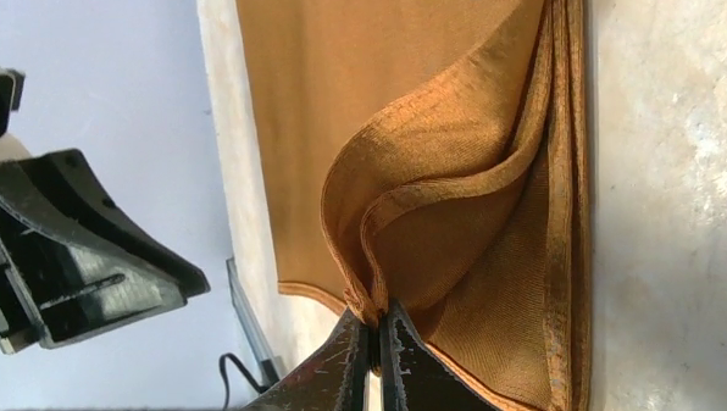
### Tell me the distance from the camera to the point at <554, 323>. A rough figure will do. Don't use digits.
One hundred twenty-two millimetres

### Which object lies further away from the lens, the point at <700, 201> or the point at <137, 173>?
The point at <137, 173>

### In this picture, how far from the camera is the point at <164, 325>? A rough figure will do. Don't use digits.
Seven hundred fifty-three millimetres

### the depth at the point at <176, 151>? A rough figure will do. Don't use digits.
Six hundred sixty-three millimetres

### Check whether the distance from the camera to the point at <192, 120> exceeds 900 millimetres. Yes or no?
No

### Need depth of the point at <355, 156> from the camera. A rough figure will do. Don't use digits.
One hundred forty-two millimetres

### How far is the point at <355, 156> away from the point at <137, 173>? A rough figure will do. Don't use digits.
Five hundred eighty-one millimetres

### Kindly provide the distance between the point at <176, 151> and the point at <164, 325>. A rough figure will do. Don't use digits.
Two hundred fifty-eight millimetres

